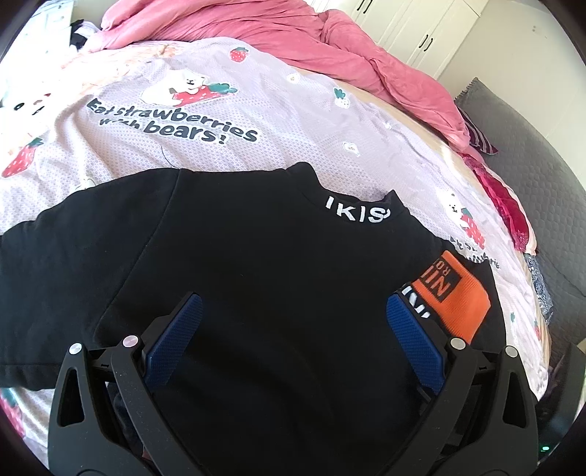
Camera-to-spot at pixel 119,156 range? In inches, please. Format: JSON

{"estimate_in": 6.5}

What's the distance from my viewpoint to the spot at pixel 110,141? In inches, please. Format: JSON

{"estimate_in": 6.6}

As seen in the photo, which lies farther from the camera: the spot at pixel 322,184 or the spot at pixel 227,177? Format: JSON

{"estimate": "spot at pixel 322,184"}

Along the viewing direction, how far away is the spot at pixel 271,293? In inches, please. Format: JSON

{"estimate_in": 6.0}

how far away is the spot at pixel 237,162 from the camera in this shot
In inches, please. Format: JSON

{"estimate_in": 8.6}

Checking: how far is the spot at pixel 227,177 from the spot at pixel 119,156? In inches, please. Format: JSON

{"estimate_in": 4.7}

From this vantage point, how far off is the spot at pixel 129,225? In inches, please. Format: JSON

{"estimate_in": 5.0}

